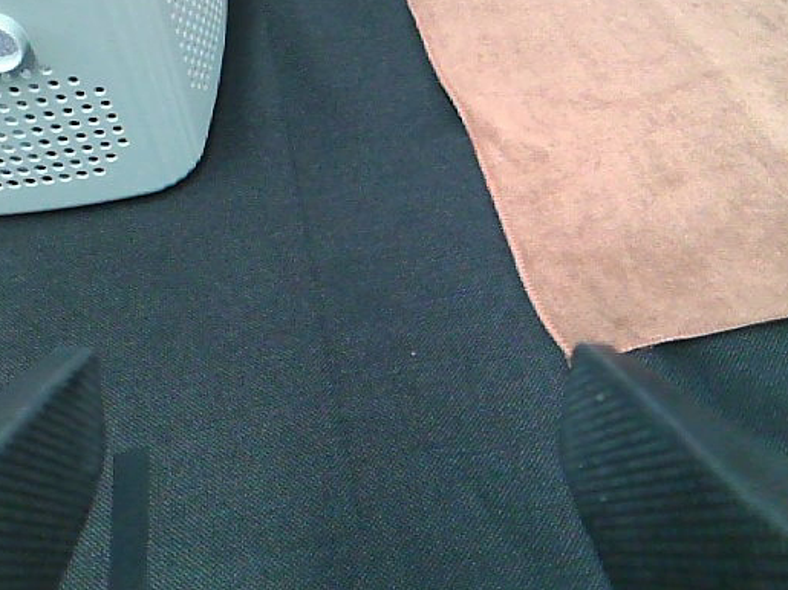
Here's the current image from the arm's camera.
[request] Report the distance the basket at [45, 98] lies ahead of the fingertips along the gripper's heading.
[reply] ~30.1 cm.
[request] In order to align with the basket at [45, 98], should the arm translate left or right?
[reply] Left.
